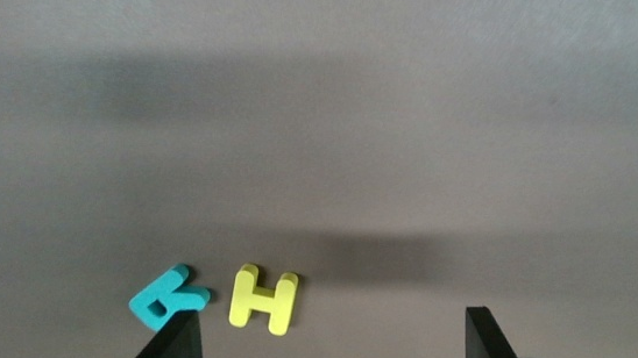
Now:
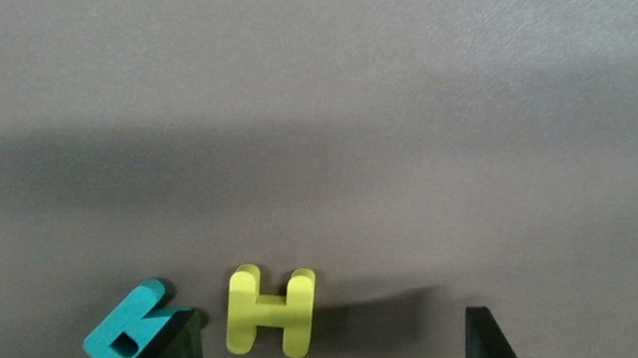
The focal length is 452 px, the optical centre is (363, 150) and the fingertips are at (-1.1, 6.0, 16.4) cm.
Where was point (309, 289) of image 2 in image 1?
[291, 290]
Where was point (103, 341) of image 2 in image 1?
[143, 303]
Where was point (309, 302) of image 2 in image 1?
[290, 299]
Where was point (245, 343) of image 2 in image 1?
[242, 320]
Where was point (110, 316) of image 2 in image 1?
[148, 287]
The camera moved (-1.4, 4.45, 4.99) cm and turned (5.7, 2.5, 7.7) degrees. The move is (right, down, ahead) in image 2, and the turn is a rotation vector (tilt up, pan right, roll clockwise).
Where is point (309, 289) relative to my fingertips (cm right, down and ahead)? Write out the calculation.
Match in image 1: (291, 290)
Lens distortion: small
Corrected for the turn = (291, 290) rotated by (-5.7, -2.5, -7.7) degrees = (291, 352)
Parallax in y = 352 - 289 = 63 px
Pixels from centre = 352 - 150 = 202 px
Depth = (focal length · move down - pixels from centre · move ahead) / parallax = (452 · 4.45 - 202 · 4.99) / 63 = (2011.4 - 1007.98) / 63 = 1003.42 / 63 = 15.9 cm
Right of the camera = (x - centre x) · depth / focal length = (309 - 363) · 15.9 / 452 = -1.9 cm
Down from the camera = (y - centre y) · depth / focal length = (289 - 150) · 15.9 / 452 = 4.9 cm
From the fingertips = (right, down, depth) - fingertips = (-1.9, 4.9, 15.9) - (-1.1, 6.0, 16.4) = (-0.8, -1.1, -0.5) cm
Is that point where the fingertips would close? maybe
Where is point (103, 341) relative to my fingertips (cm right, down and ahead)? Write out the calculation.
Match in image 1: (143, 303)
Lens distortion: small
Corrected for the turn = (143, 303) rotated by (-5.7, -2.5, -7.7) degrees = (135, 391)
Parallax in y = 391 - 341 = 50 px
Pixels from centre = 391 - 150 = 241 px
Depth = (focal length · move down - pixels from centre · move ahead) / parallax = (452 · 4.45 - 241 · 4.99) / 50 = (2011.4 - 1202.59) / 50 = 808.81 / 50 = 16.2 cm
Right of the camera ≈ -9.5 cm
Down from the camera ≈ 6.9 cm
From the fingertips = (right, down, depth) - fingertips = (-9.5, 6.9, 16.2) - (-1.1, 6.0, 16.4) = (-8.4, 0.9, -0.2) cm
Is that point where the fingertips would close? no
